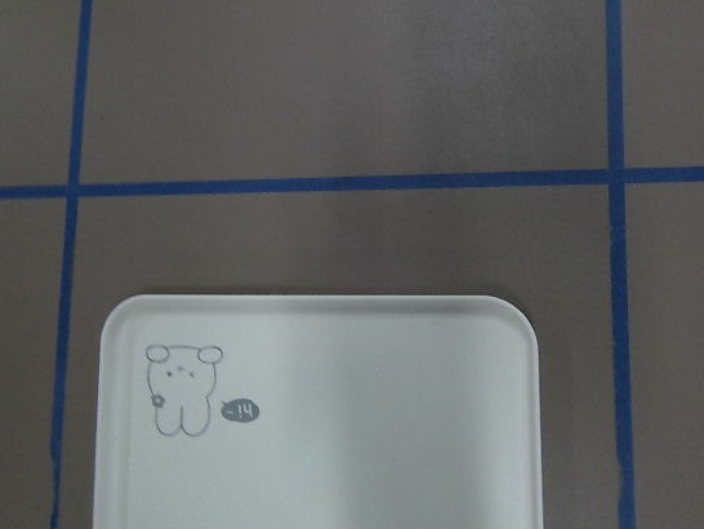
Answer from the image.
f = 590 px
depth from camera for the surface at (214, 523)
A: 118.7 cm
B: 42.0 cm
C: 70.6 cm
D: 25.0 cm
B
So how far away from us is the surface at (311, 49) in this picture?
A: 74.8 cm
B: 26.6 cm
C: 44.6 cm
C
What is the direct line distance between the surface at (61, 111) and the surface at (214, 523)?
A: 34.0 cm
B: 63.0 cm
A
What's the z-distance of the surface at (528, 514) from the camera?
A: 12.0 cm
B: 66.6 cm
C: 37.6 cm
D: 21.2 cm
C
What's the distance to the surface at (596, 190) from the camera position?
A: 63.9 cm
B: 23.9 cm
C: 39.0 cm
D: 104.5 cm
C
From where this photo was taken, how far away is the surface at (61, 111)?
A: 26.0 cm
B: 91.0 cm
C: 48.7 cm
C
